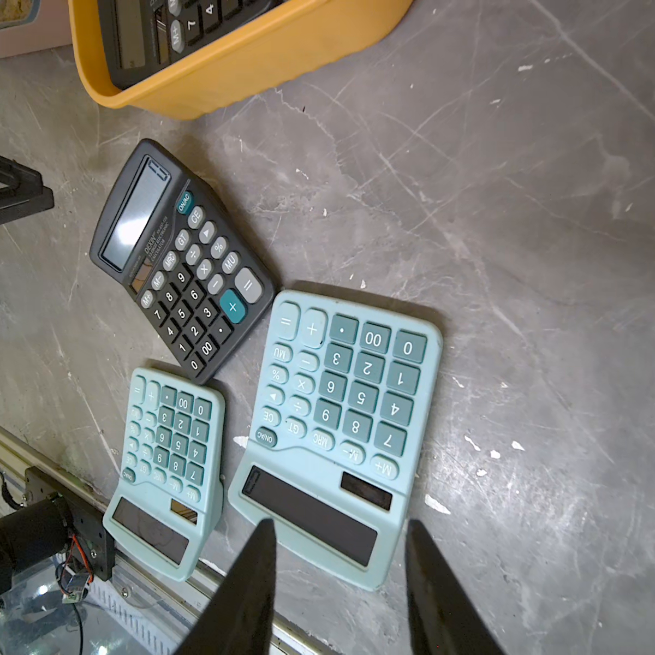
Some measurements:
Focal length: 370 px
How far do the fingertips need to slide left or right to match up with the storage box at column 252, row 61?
The side-to-side move that centers the gripper on the storage box at column 252, row 61 is 4.8 centimeters to the left.
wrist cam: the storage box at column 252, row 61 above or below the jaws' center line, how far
In the end effector's frame, the storage box at column 252, row 61's up/down displacement from the approach line is 12.2 centimeters up.
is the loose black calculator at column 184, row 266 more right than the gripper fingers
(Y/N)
N
